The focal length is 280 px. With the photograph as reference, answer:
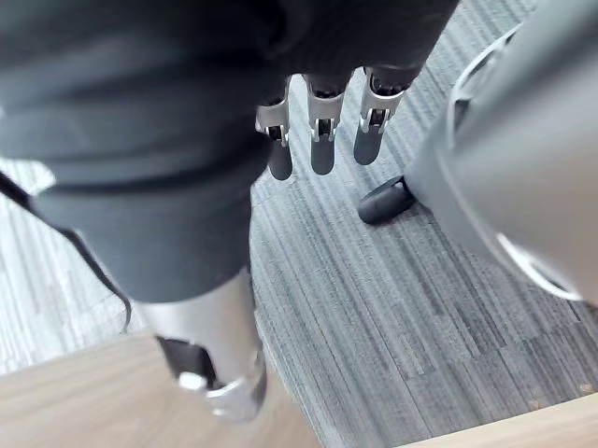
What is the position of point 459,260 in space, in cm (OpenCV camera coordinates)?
(31.2, 4.7, 52.6)

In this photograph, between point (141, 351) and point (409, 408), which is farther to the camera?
point (409, 408)

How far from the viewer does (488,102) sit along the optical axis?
176 mm

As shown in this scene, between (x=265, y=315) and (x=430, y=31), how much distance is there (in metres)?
0.634

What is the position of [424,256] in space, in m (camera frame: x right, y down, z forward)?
(0.257, 0.040, 0.545)

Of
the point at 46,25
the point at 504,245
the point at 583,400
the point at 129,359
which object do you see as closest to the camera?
the point at 46,25

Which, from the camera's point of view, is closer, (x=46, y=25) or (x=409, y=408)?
(x=46, y=25)

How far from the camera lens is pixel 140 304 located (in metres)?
0.052

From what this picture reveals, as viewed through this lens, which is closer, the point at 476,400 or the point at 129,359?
the point at 129,359

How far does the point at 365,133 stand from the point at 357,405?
0.583 m

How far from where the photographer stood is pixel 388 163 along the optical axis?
1.875ft

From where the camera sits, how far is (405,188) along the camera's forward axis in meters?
0.528

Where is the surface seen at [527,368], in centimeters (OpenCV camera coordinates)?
(41.1, 23.1, 48.8)

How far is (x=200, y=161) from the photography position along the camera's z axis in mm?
47

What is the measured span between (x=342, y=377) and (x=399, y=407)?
118 mm

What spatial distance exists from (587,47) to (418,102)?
501mm

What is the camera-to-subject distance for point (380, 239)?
0.572 meters

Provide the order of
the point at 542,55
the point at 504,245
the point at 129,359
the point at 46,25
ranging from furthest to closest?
the point at 129,359 > the point at 504,245 > the point at 542,55 > the point at 46,25

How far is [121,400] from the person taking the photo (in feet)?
1.125

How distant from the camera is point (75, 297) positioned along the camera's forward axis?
873 millimetres

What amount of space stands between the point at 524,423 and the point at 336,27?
26.15 inches

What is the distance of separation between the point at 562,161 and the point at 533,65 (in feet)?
0.160

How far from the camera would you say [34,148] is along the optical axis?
0.041m
